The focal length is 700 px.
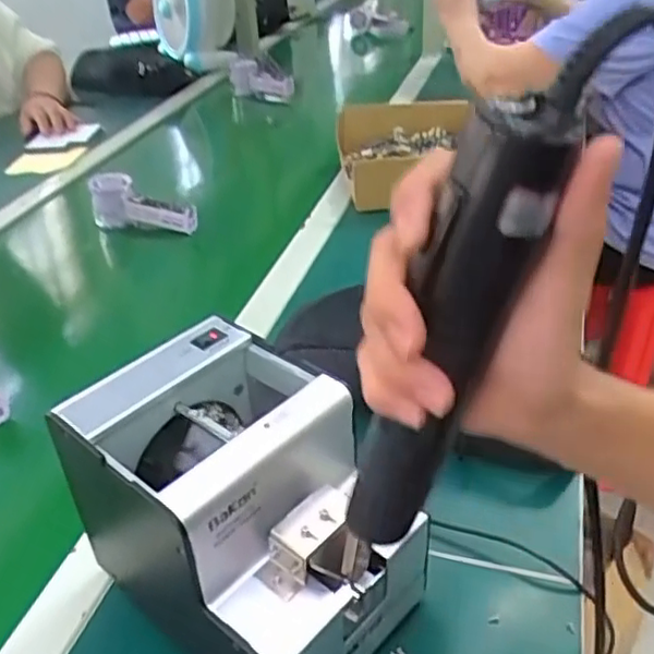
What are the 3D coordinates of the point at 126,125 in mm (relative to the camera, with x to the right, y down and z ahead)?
(-534, -537, 1865)

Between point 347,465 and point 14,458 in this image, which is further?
point 14,458

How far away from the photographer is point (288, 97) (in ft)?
5.234

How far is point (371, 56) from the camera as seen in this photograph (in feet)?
7.410

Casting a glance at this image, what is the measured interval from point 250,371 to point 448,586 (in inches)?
7.51

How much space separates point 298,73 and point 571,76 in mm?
2473

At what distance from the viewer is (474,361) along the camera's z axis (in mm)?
265

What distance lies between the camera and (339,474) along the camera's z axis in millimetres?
431

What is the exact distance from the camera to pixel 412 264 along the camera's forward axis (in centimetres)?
24.5

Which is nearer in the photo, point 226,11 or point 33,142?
point 33,142

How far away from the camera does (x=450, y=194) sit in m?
0.232

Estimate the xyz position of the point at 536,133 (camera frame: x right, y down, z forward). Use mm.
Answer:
(64, -59, 213)

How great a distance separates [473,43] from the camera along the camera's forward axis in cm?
118.0

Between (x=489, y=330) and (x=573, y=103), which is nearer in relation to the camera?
(x=573, y=103)

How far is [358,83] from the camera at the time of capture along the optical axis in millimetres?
2371

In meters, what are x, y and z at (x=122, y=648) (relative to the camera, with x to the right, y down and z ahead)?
(-0.125, 0.196, 0.428)

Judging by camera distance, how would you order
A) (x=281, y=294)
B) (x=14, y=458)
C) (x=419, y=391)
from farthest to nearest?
(x=281, y=294)
(x=14, y=458)
(x=419, y=391)

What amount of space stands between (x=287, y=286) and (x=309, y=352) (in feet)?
1.386

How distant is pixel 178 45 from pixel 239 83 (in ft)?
1.075

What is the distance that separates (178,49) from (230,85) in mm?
264

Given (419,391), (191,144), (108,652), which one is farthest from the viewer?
(191,144)

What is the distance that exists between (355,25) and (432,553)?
1907mm

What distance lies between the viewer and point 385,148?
3.351 ft
